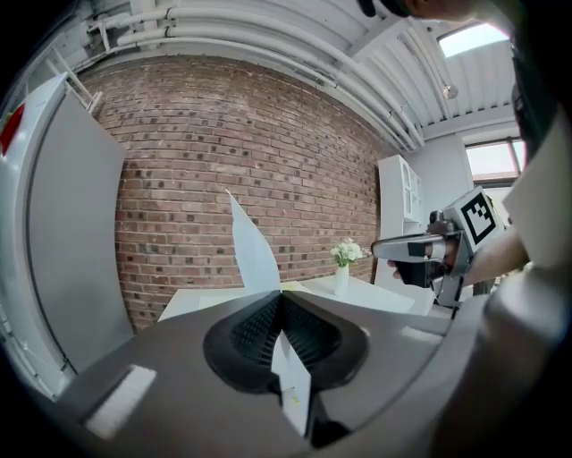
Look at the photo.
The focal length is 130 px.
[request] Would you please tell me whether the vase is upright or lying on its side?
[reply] The vase is standing upright.
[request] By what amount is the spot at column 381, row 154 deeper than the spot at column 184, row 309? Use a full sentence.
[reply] The depth offset of the spot at column 381, row 154 relative to the spot at column 184, row 309 is 979 mm.
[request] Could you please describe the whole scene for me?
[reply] This is a wide-angle indoor view with dark gripper fingers in the foreground holding something thin and white. Behind them are a brick wall, white surfaces, a vase of flowers and a white cabinet, with pipes running along the ceiling. On the right, part of a person can be seen with another gripper-like device that carries a black-and-white square marker.
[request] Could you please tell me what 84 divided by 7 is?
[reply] 84 divided by 7 is 12.
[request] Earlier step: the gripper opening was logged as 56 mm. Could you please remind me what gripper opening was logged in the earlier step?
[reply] 56 mm
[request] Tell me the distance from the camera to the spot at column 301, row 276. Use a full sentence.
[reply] Measured from the camera, the spot at column 301, row 276 is 947 mm away.
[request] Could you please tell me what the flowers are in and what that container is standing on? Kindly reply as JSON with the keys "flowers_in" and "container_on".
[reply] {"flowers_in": "white vase", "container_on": "white table"}
